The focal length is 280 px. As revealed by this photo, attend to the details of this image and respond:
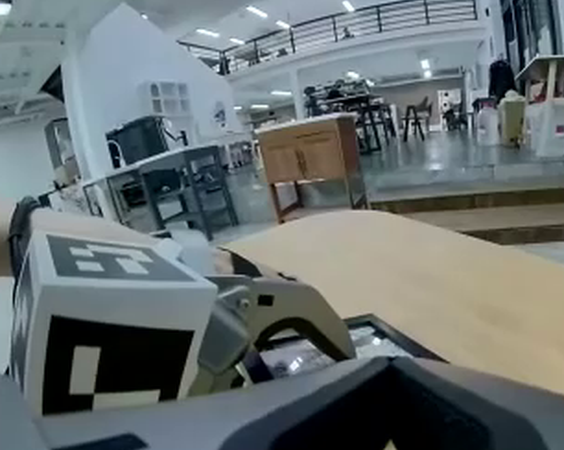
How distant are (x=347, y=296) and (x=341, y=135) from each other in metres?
1.48

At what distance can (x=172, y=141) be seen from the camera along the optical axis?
13.276ft

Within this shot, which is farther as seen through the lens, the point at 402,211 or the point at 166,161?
the point at 166,161

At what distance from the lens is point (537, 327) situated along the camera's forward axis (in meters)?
0.19

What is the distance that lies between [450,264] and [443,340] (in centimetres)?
16.0

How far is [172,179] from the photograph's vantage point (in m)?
3.44

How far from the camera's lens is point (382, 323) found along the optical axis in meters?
0.29

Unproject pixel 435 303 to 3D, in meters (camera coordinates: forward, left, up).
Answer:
(0.291, -0.177, -0.098)

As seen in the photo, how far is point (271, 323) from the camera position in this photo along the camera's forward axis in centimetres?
16.7

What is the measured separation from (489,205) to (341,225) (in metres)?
1.27

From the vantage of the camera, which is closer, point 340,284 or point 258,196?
point 340,284

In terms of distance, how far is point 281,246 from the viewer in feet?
2.05

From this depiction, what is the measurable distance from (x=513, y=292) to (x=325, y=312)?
0.818ft

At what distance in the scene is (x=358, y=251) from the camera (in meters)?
0.49

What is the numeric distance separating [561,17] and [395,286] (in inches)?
144.44

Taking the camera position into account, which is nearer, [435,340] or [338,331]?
[338,331]

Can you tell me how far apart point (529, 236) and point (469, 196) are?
0.47 m

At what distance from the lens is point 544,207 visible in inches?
43.20

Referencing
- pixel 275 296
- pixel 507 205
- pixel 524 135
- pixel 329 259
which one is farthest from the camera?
pixel 524 135

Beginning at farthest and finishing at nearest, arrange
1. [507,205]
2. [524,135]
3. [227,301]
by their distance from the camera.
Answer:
[524,135]
[507,205]
[227,301]

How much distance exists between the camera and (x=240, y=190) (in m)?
2.75

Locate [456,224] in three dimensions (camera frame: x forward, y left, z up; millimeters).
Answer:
(1276, -909, 1)

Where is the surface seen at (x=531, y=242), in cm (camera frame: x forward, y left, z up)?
(99.3, -119.7, -10.0)
